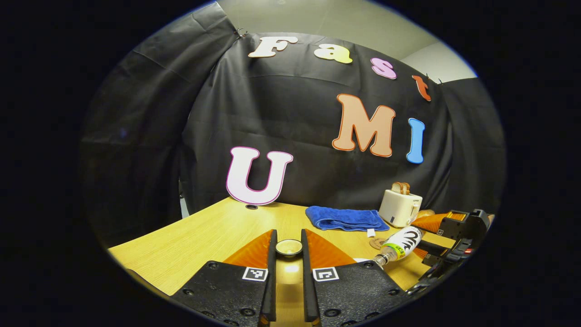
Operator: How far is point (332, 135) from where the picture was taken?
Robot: 63.6 centimetres
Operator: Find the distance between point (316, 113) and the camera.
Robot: 63.6 centimetres
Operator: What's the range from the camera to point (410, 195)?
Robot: 41.8 centimetres
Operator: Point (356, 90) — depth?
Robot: 60.9 centimetres
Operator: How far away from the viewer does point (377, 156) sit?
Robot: 60.9 centimetres
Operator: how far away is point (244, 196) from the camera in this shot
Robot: 60.6 centimetres
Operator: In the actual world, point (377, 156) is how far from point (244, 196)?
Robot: 65.8 centimetres
